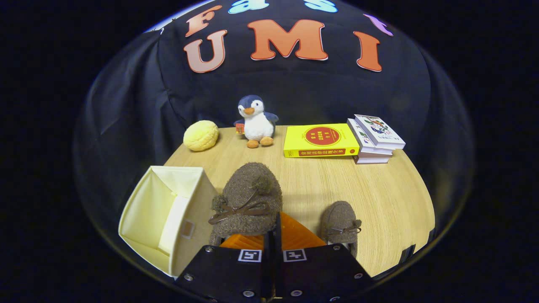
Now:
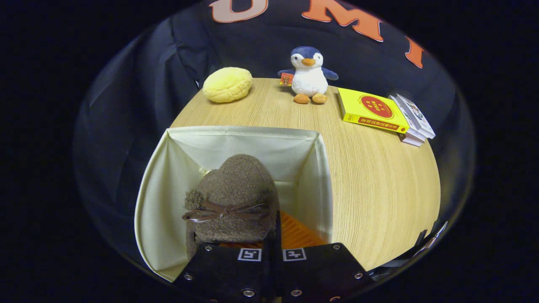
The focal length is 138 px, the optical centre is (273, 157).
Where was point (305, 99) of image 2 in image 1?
[254, 144]
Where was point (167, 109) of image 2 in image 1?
[164, 152]
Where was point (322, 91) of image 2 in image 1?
[268, 134]
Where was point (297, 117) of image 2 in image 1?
[246, 160]
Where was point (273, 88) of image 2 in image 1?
[235, 136]
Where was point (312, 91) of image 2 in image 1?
[258, 136]
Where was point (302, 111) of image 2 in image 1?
[251, 155]
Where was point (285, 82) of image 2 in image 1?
[239, 131]
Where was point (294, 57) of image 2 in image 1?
[239, 108]
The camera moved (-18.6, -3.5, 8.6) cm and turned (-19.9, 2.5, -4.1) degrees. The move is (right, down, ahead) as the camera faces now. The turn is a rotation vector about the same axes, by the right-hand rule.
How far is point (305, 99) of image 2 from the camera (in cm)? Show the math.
In image 1: (254, 144)
Lens distortion: too large to triangulate
Depth ≈ 39.4 cm
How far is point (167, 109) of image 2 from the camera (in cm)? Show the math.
In image 1: (164, 152)
Lens distortion: too large to triangulate
Depth ≈ 55.2 cm
